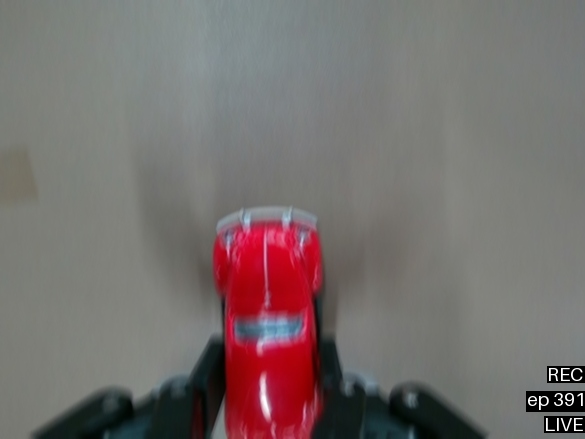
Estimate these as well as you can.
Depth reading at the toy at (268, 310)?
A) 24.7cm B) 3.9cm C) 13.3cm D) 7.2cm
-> C) 13.3cm
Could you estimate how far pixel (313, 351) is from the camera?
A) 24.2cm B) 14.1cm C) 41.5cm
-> B) 14.1cm
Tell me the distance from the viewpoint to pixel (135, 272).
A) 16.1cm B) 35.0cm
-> A) 16.1cm
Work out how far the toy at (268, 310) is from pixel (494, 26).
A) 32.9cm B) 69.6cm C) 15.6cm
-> C) 15.6cm
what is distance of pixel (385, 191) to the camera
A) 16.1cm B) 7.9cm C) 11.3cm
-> A) 16.1cm
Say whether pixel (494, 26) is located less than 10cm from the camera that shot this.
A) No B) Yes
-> A) No
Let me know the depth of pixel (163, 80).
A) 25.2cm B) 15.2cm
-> B) 15.2cm
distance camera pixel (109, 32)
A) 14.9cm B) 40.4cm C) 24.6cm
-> A) 14.9cm
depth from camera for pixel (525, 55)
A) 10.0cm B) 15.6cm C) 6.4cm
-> B) 15.6cm
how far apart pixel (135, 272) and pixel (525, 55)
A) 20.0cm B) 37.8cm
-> A) 20.0cm
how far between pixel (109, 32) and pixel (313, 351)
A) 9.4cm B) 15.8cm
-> B) 15.8cm
